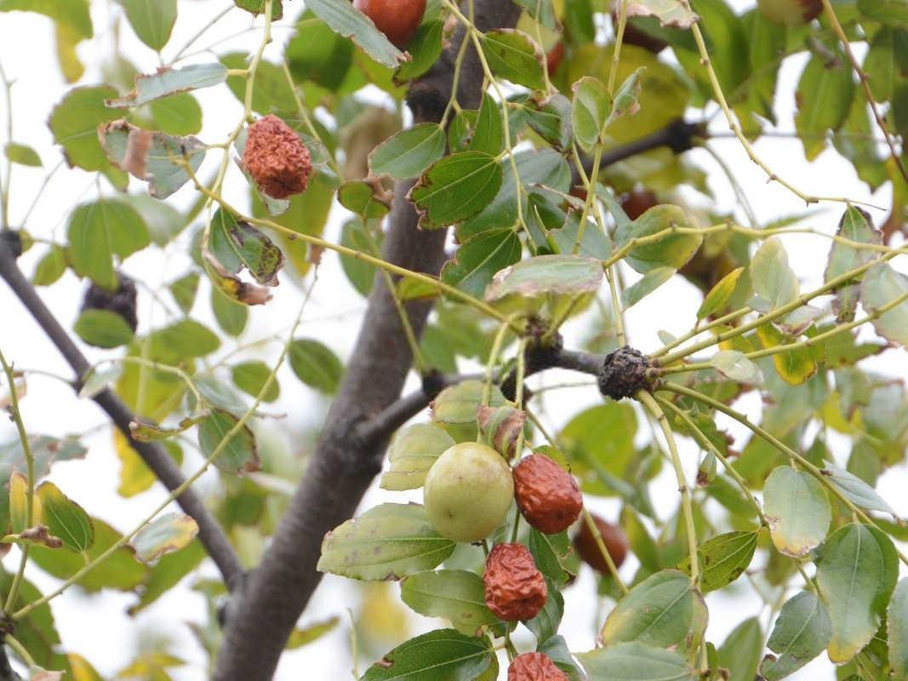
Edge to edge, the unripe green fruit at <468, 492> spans 0.9 inches.
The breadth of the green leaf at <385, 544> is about 0.7 inches.
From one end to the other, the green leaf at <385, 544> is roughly 1.4 inches.
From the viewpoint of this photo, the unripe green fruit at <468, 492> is 16.5 inches away.
